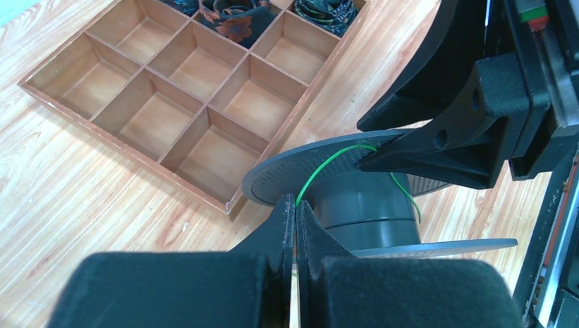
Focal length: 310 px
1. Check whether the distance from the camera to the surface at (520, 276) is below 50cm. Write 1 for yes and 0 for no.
1
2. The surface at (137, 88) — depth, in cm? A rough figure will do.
35cm.
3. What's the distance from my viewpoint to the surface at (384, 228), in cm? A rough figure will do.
21cm.
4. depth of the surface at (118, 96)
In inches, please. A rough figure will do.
13in.
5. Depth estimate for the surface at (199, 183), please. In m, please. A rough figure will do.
0.35m.
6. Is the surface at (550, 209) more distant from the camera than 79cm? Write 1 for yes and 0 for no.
0
